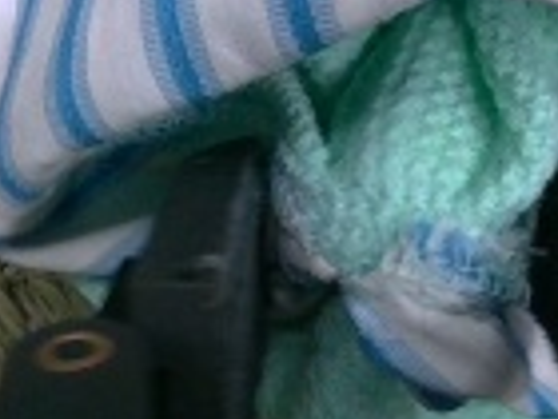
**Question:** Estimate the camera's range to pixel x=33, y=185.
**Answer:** Around 8.9 cm

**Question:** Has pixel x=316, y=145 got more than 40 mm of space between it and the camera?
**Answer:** Yes

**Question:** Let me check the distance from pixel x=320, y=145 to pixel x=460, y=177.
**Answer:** Around 1.5 cm

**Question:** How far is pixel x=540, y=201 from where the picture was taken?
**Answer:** Around 8.9 cm

